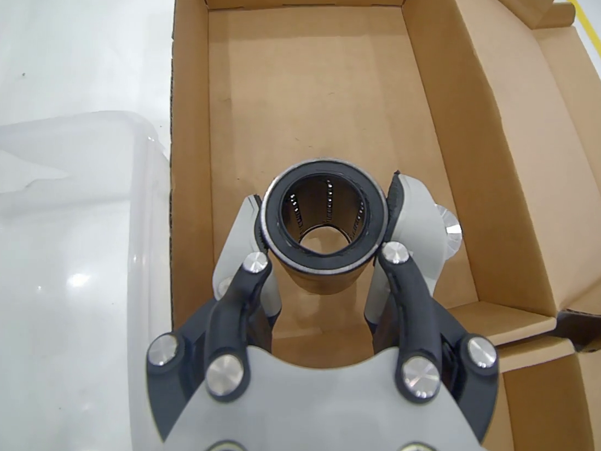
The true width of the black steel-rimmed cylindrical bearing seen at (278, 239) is 4.9 centimeters.
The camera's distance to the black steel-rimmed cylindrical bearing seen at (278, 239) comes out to 10.1 centimeters.
